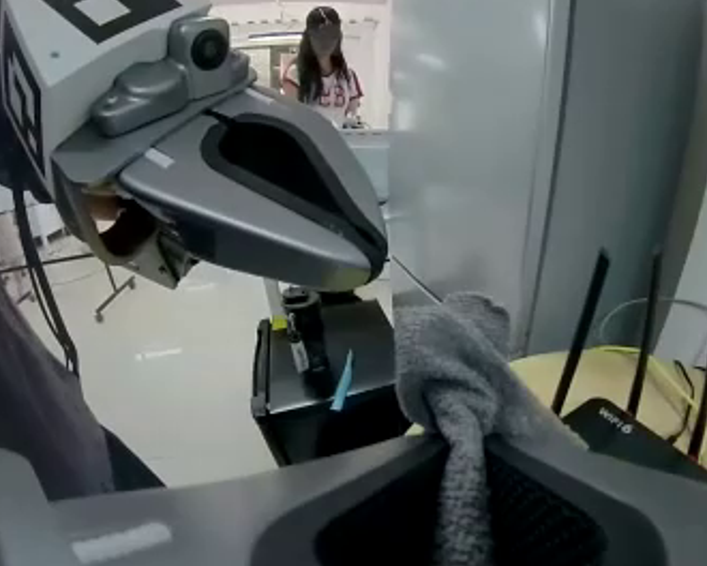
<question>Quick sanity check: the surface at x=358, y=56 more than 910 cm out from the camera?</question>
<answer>No</answer>
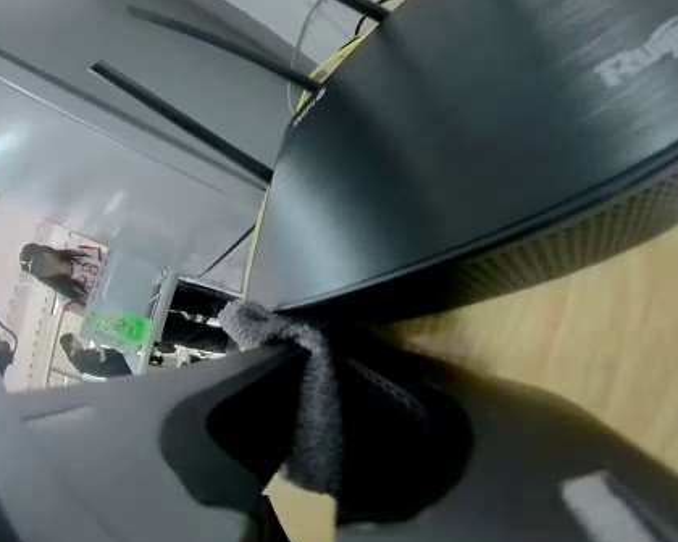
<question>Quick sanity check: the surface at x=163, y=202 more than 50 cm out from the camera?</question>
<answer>No</answer>
